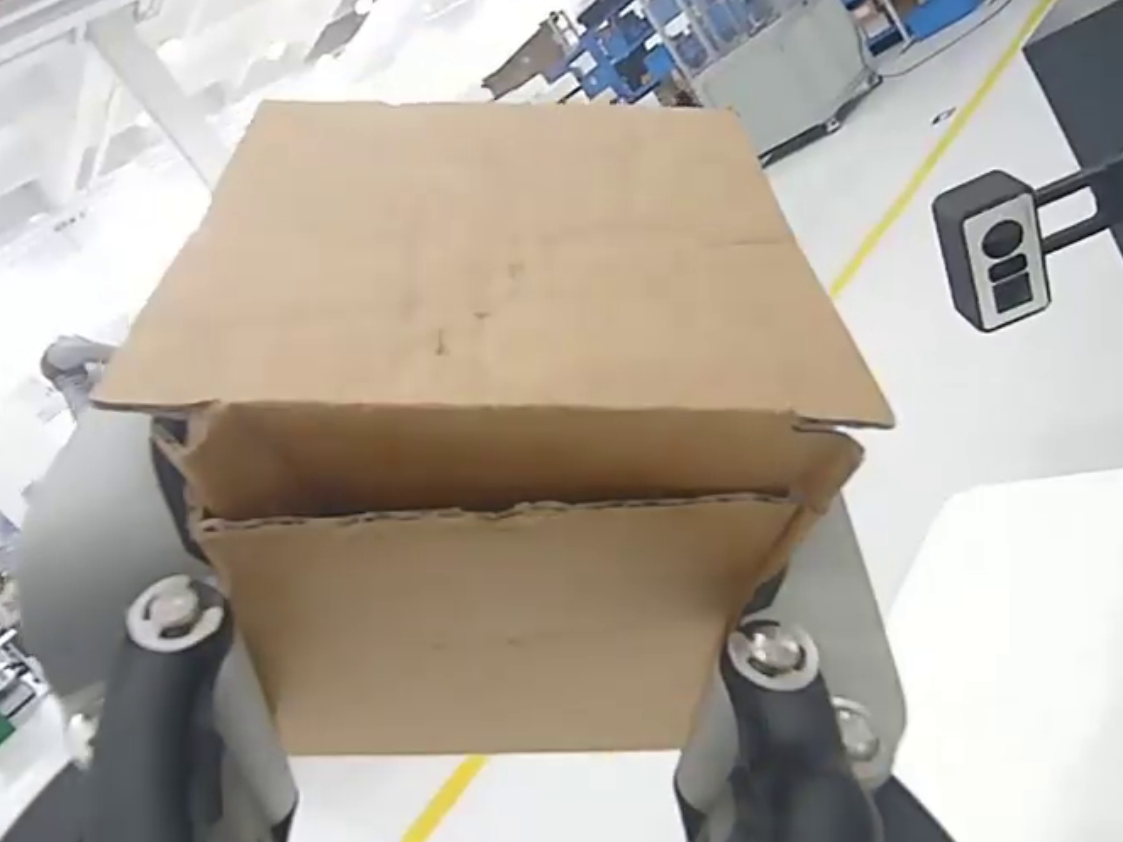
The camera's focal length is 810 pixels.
the small brown cardboard carton at <519, 390> est. width: 7 cm.
real length of the small brown cardboard carton at <519, 390>: 10 cm.
